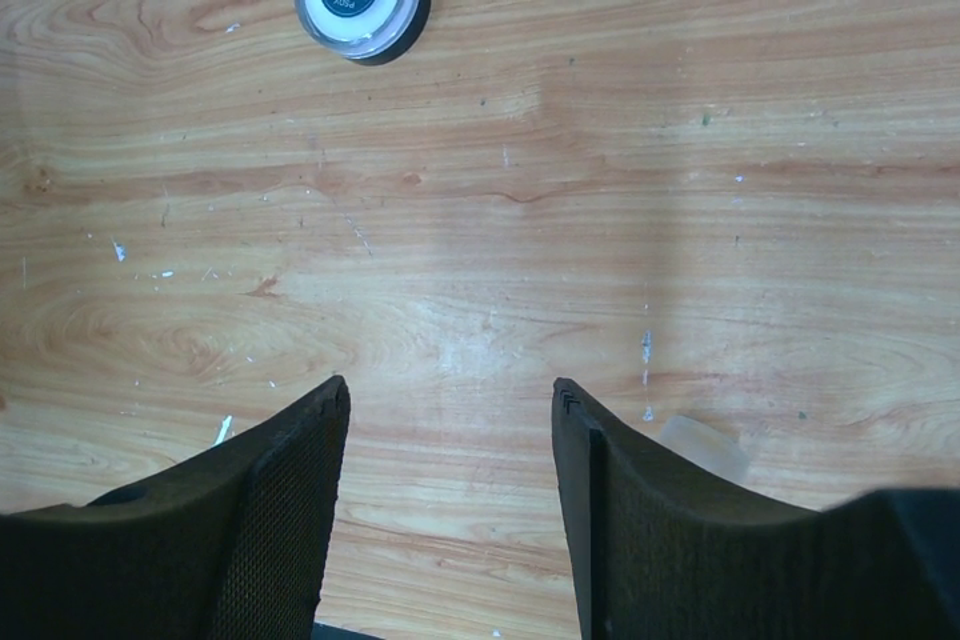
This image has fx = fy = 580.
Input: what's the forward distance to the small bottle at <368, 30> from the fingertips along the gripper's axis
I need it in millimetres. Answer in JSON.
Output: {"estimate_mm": 198}
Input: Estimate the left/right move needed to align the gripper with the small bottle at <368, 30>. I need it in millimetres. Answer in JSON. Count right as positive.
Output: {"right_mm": -45}
